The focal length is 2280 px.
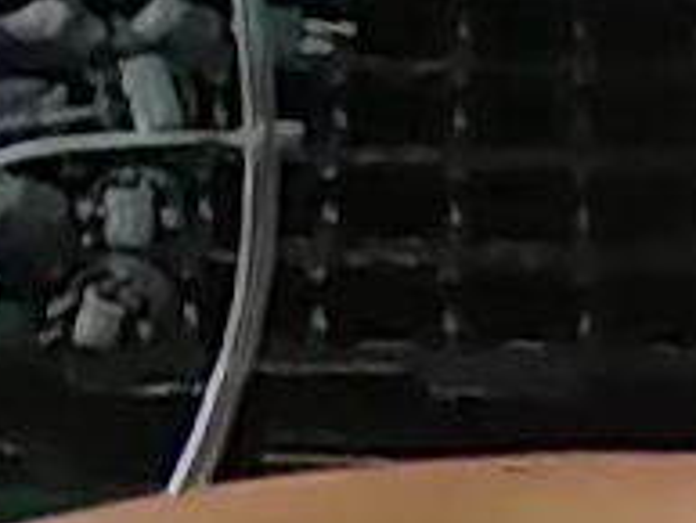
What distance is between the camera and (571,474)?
0.380 meters

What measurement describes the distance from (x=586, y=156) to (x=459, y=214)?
0.037 m

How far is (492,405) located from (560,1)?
154mm

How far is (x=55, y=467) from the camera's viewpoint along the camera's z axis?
0.540 m

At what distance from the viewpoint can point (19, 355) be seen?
538mm

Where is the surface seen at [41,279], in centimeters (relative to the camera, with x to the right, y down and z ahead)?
(-7.6, 0.4, 55.9)

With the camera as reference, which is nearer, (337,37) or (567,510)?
(567,510)

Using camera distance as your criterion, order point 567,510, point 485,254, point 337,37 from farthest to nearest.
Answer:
point 337,37 → point 485,254 → point 567,510

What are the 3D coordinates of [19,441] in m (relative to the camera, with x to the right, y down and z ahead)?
(-0.078, 0.043, 0.538)

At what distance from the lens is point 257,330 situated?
0.540 m

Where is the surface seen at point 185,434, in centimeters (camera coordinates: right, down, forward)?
(-3.8, 4.0, 52.8)

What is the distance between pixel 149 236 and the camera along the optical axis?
0.573 meters

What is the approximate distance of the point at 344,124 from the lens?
600mm

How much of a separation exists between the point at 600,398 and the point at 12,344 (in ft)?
0.458

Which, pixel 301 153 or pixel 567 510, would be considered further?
pixel 301 153

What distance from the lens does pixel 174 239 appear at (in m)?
0.572

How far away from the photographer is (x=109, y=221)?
22.77 inches

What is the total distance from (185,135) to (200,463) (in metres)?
0.099

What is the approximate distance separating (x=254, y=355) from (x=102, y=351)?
0.119ft

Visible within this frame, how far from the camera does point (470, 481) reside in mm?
379

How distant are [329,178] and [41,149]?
2.92 inches

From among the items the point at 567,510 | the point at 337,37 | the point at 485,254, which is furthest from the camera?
the point at 337,37

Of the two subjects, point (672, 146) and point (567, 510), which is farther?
point (672, 146)
